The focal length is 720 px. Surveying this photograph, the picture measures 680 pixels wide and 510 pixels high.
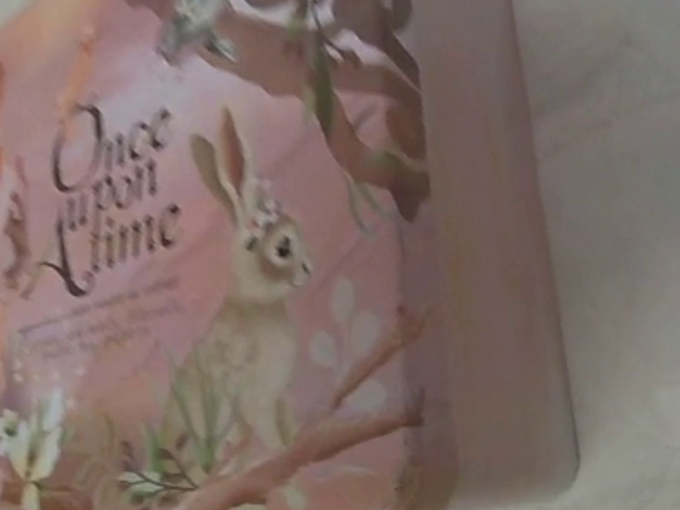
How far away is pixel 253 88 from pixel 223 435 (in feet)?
0.259

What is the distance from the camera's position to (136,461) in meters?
0.167

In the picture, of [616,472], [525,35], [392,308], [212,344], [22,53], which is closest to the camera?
[392,308]

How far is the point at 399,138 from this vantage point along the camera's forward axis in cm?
14.5

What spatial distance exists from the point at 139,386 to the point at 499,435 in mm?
84

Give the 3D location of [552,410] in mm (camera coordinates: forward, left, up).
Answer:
(181, -53, -39)

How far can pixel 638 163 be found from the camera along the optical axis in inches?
7.67

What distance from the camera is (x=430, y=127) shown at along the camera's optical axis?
15.5cm

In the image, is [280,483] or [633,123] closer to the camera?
[280,483]

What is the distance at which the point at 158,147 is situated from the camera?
186mm

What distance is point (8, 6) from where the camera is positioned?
466 mm

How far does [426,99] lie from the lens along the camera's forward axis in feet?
0.512

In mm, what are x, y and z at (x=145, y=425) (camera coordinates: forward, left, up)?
(167, 46, -40)

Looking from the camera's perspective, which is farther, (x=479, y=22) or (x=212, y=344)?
(x=479, y=22)

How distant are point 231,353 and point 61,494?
6.8 centimetres

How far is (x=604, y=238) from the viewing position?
0.645 ft

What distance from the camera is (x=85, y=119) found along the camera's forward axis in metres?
0.212

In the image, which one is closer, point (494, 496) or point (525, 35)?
point (494, 496)

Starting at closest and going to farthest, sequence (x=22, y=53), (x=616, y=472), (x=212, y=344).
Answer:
(x=212, y=344) → (x=616, y=472) → (x=22, y=53)

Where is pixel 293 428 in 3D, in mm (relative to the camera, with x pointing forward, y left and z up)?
(140, 9, -34)

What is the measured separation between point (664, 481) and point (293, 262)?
0.107 meters

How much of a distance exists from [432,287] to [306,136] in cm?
4.3

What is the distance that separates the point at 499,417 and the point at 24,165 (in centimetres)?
16.8
